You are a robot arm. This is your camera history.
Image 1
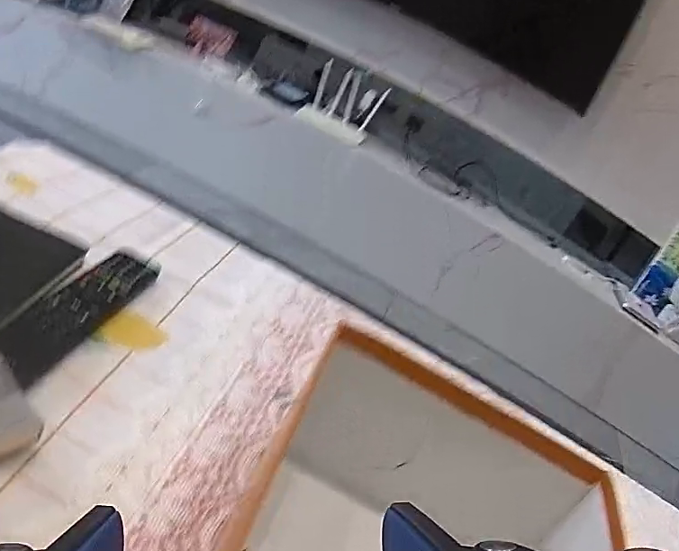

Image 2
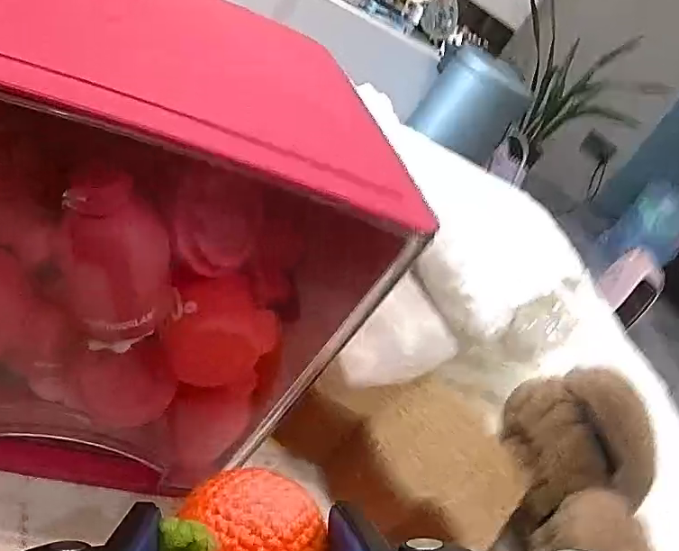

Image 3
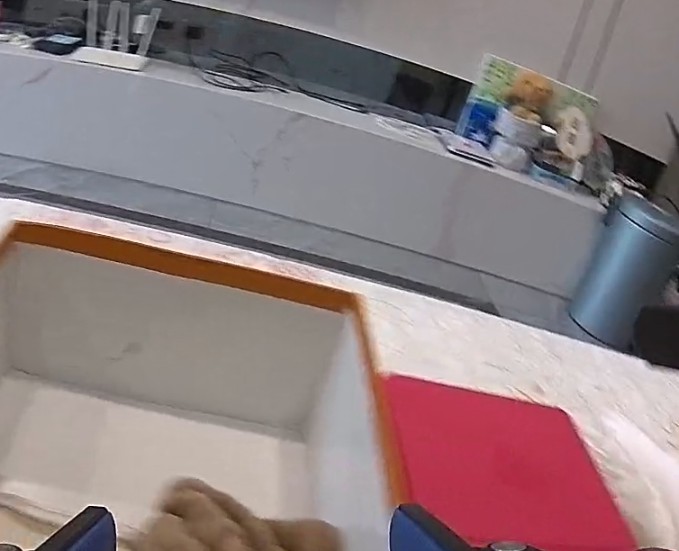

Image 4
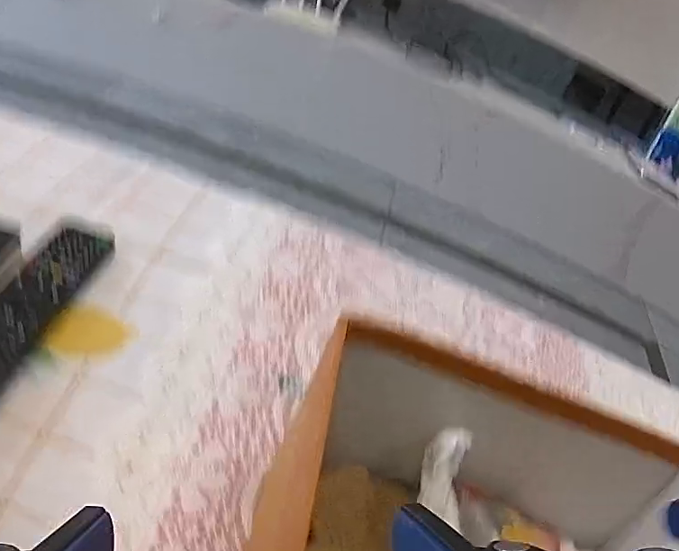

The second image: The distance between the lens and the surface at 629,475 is 0.25 m.
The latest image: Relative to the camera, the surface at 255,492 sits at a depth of 0.33 m.
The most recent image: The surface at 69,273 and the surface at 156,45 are 1.37 m apart.
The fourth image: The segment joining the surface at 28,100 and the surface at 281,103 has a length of 0.62 m.
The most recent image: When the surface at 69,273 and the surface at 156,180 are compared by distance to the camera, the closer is the surface at 69,273.
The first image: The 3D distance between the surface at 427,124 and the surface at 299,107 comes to 0.37 m.
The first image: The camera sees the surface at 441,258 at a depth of 1.76 m.
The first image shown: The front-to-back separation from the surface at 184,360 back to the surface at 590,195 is 1.37 m.
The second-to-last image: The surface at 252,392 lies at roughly 0.41 m from the camera.
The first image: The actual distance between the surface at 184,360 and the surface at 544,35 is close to 1.52 m.
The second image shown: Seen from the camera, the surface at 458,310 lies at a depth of 0.29 m.
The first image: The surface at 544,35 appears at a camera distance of 1.65 m.
